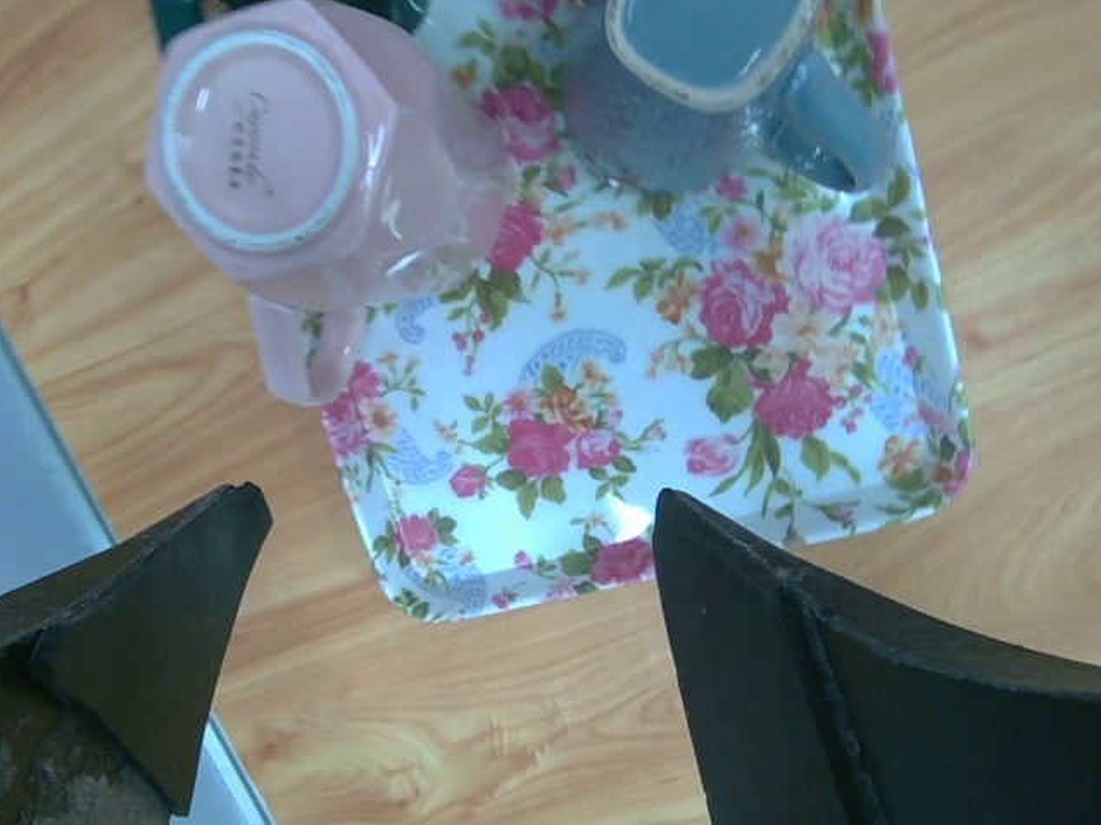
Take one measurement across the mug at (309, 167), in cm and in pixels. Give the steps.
Actual size: about 7.1 cm
Opposite edges: (211, 258), (429, 59)
Size in the image = sqrt((429 - 211)^2 + (258 - 59)^2) = 295 px
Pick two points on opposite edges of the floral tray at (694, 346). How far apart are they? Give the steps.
Actual size: about 18.9 cm
Opposite edges: (370, 326), (923, 209)
Size in the image = sqrt((923 - 370)^2 + (326 - 209)^2) = 565 px
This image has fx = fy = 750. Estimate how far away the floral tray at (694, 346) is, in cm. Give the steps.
Depth = focal length * actual size / size in the image = 750 * 18.9 / 565 = 25.1 cm
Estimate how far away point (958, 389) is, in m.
0.24
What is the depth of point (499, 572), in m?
0.29
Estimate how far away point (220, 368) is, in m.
0.30
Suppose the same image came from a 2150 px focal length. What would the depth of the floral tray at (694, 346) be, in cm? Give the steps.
Depth = focal length * actual size / size in the image = 2150 * 18.9 / 565 = 71.9 cm
